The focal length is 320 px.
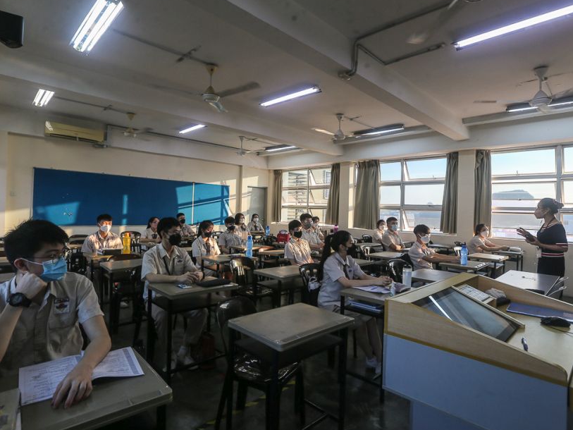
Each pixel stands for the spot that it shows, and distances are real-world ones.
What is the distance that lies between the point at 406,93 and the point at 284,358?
158 inches

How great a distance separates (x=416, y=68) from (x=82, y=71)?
4.36 meters

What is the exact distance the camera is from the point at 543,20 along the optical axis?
2.86 metres

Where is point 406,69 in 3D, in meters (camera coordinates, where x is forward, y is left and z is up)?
(4.09, -1.51, 1.83)

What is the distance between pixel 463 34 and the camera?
10.7 feet

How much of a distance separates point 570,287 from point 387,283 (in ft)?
17.2

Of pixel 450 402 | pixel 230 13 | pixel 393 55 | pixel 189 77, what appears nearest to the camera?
pixel 450 402

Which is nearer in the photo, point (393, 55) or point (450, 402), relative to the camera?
point (450, 402)

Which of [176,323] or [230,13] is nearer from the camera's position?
[230,13]

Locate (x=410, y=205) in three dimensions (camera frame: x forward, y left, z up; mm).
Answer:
(8077, -3074, 238)

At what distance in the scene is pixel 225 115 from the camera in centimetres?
602

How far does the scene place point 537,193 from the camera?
20.9 ft

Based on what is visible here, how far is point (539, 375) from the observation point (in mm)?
1226

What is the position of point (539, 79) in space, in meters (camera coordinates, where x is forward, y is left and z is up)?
(4.20, -3.26, 1.75)

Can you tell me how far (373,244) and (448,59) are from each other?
12.0 feet

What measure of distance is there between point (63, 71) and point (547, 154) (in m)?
8.24

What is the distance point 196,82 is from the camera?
15.1ft

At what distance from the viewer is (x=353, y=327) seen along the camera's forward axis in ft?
8.57

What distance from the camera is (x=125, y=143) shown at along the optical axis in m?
7.79

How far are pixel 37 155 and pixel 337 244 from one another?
697cm

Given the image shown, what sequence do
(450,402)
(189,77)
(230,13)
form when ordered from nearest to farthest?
(450,402) < (230,13) < (189,77)

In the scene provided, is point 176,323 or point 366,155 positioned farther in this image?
point 366,155

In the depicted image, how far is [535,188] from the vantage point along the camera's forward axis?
639 centimetres
